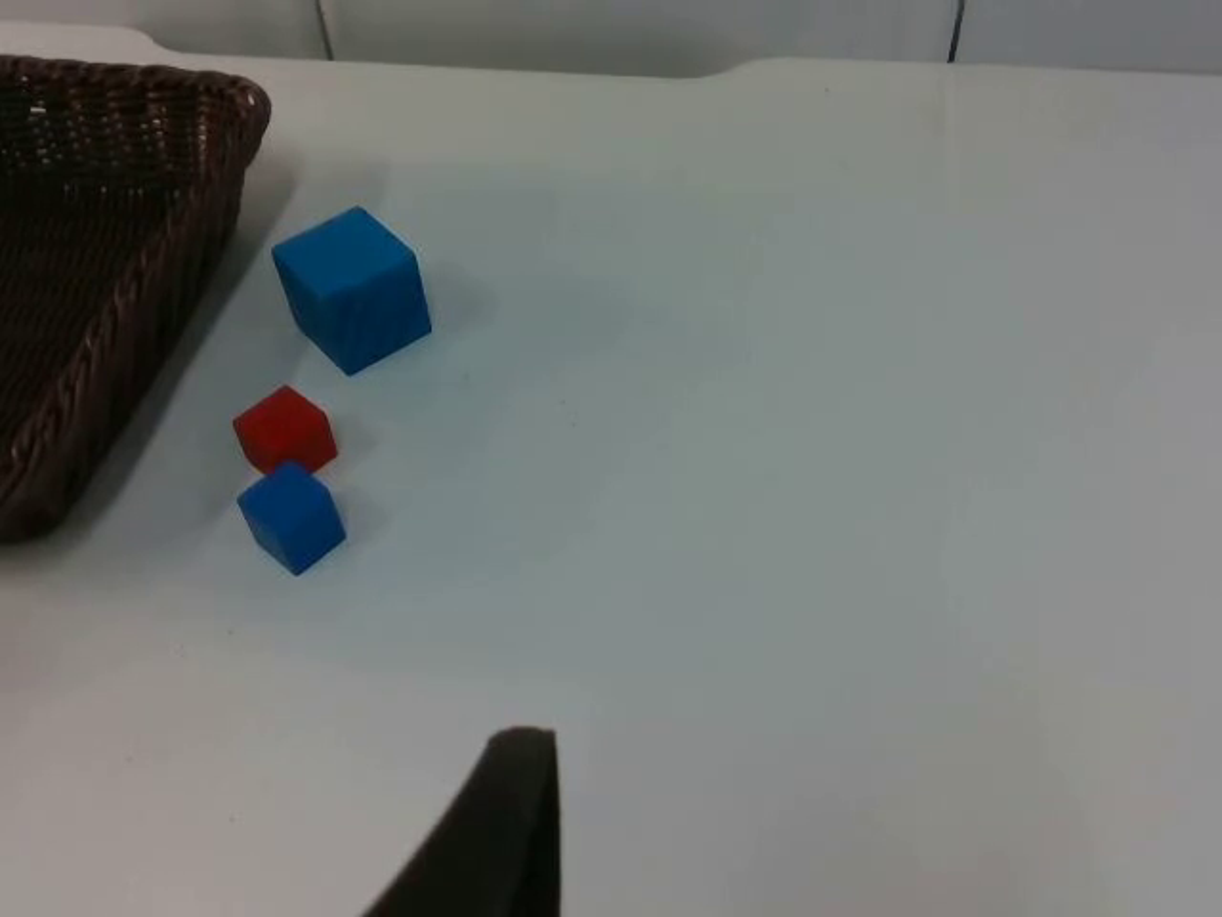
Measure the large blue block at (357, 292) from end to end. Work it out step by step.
Physical size ~ 6.7 cm
Edges: (324, 224), (387, 354)
Apparent size = sqrt((387 - 324)**2 + (354 - 224)**2) = 144 px
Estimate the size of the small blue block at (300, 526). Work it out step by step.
Physical size ~ 4.1 cm
Edges: (262, 477), (323, 555)
Apparent size = sqrt((323 - 262)**2 + (555 - 477)**2) = 99 px
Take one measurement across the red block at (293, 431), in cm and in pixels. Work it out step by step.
Physical size ~ 3.8 cm
Edges: (250, 461), (321, 413)
Apparent size = sqrt((321 - 250)**2 + (461 - 413)**2) = 86 px
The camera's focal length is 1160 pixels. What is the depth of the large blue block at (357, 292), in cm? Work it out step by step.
Distance = focal length * physical size / apparent size = 1160 * 6.7 / 144 = 54.0 cm
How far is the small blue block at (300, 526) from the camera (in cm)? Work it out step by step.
Distance = focal length * physical size / apparent size = 1160 * 4.1 / 99 = 48.0 cm
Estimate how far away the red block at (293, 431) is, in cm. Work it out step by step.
Distance = focal length * physical size / apparent size = 1160 * 3.8 / 86 = 51.3 cm
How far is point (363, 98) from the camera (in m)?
0.73
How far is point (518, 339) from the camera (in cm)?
57.8
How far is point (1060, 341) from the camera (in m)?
0.56
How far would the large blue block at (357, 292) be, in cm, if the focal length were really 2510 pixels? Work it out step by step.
Distance = focal length * physical size / apparent size = 2510 * 6.7 / 144 = 116.8 cm
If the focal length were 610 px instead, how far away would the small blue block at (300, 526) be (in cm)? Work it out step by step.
Distance = focal length * physical size / apparent size = 610 * 4.1 / 99 = 25.3 cm
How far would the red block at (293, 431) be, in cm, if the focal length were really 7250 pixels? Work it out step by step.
Distance = focal length * physical size / apparent size = 7250 * 3.8 / 86 = 320.3 cm
